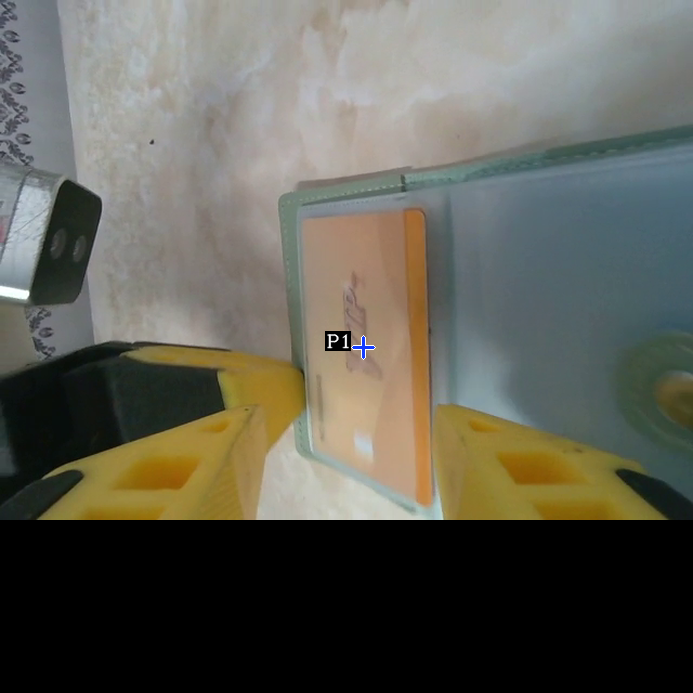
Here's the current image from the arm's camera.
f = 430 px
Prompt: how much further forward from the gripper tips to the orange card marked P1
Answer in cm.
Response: 4

